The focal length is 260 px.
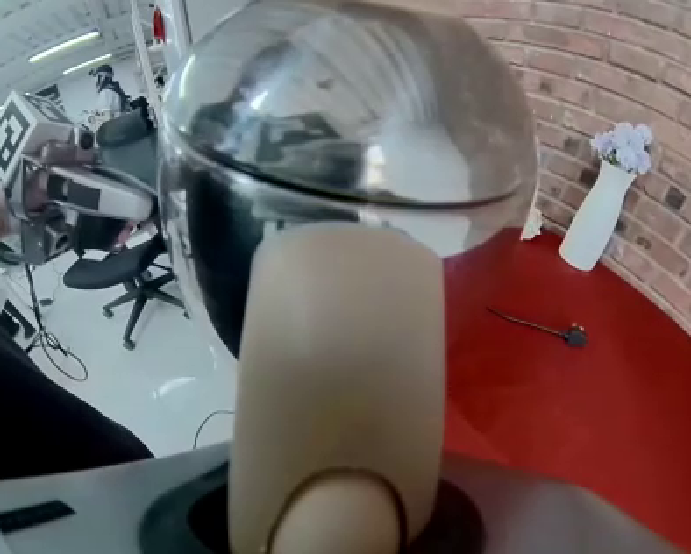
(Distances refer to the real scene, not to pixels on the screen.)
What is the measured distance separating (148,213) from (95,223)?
0.070 metres

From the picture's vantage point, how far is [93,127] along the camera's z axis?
195.1 cm

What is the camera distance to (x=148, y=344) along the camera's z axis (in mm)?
1180

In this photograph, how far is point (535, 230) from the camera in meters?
0.568

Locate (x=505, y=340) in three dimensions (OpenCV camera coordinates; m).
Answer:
(0.253, 0.096, 0.379)

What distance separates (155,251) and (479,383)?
135.1 centimetres

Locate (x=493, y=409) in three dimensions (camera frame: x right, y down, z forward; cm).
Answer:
(19.5, 16.6, 29.8)

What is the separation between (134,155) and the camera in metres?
1.182

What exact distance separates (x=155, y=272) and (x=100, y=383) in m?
0.752

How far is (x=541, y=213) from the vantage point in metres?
0.638

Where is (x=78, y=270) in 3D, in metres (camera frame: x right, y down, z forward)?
(-1.311, -0.059, 0.930)

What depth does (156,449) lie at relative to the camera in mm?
815

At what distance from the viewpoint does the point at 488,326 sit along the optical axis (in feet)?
1.313

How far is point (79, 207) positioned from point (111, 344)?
62.19 inches

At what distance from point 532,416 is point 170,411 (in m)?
1.294

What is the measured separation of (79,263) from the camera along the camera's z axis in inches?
38.27

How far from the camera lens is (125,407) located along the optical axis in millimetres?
923
